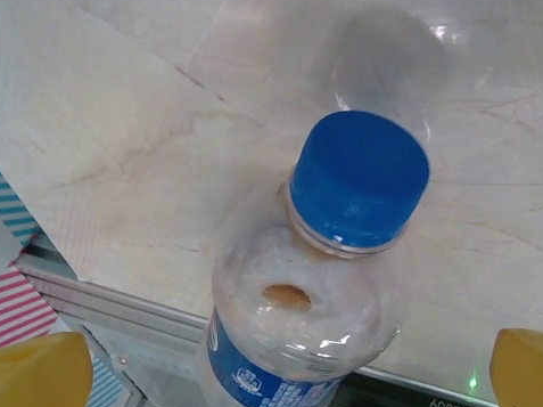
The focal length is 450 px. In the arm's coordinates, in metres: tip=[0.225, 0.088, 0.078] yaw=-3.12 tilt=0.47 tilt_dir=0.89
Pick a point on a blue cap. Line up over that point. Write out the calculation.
Blue cap: at (359, 178)
Spot straight below the gripper: (322, 253)
Error right in the picture ≈ 0.006 m
Error up in the picture ≈ 0.024 m
Picture right, in the arm's axes = (cos(yaw), sin(yaw)) = (cos(-3.12), sin(-3.12)) = (-1.000, -0.022)
Picture up, in the arm's axes = (-sin(yaw), cos(yaw)) = (0.022, -1.000)
Move = error right × picture right + error up × picture up = 0.006 × (-1.000, -0.022) + 0.024 × (0.022, -1.000) = (-0.005, -0.024) m
New position = tip + move = (0.225, 0.088) + (-0.005, -0.024) = (0.220, 0.064) m
Length of the move = √((-0.005)² + (-0.024)²) = 0.025 m
Lined up before the move (within 0.02 m)? 0.025 ≥ 0.02, so no
